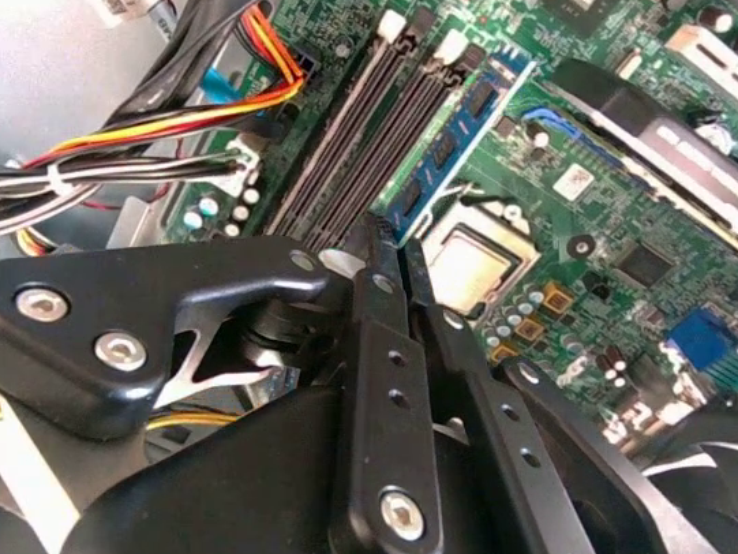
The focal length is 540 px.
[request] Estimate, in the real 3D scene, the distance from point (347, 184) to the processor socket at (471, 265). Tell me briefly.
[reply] About 6.5 centimetres, straight-line.
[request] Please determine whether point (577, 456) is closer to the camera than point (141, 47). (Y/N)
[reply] Y
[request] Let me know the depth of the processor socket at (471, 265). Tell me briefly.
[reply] About 23.6 centimetres from the camera.
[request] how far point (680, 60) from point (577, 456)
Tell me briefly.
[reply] roughly 15.9 centimetres
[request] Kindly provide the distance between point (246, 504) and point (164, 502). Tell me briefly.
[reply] Around 1.0 centimetres, point to point.
